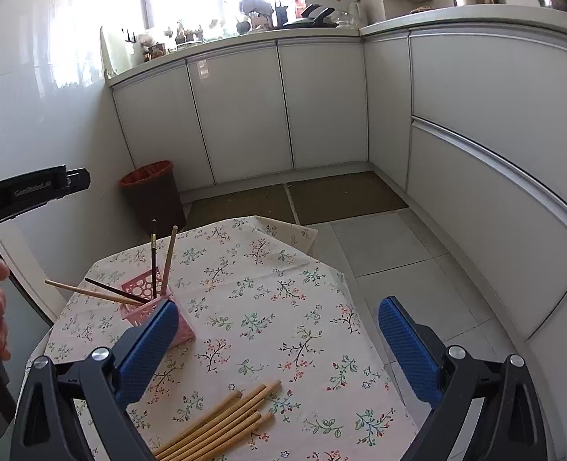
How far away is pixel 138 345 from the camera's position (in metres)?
0.070

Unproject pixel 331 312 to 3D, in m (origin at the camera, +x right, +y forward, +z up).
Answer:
(0.070, 0.346, -0.120)

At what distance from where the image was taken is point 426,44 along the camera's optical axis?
496 mm

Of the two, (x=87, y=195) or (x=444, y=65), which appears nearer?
(x=444, y=65)

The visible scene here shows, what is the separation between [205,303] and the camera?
0.390m

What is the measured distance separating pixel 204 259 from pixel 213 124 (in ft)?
2.627

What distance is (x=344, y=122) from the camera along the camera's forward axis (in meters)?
1.102

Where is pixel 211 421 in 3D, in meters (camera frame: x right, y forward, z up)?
(-0.085, 0.224, -0.229)

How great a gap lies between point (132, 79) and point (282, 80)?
0.699m

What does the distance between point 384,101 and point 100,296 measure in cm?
112.0

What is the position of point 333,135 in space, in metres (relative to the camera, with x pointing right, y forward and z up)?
(0.245, 1.141, 0.464)

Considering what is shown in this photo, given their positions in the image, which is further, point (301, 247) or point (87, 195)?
point (87, 195)

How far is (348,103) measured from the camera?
104.6 cm

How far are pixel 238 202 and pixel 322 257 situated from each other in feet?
1.838

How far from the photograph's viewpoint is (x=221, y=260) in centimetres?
46.8

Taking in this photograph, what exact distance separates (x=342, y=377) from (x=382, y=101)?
1.044m

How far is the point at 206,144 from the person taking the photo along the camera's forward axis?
109.0 cm

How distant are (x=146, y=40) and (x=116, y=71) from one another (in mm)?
535

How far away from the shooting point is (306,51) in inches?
34.81

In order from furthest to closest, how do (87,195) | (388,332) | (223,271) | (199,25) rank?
(199,25) > (87,195) > (223,271) > (388,332)

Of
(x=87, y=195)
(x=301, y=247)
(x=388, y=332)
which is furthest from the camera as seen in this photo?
(x=87, y=195)

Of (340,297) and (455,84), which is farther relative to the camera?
(455,84)

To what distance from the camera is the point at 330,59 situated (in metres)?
0.916
